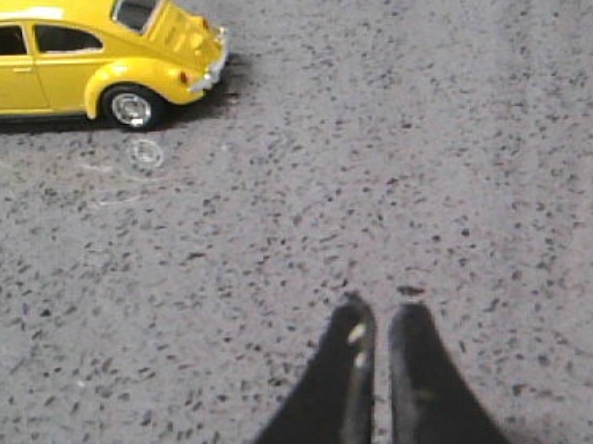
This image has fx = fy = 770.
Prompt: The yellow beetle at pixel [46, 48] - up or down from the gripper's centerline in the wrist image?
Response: up

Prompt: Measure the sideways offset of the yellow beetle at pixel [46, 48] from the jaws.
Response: left: 9.6 centimeters

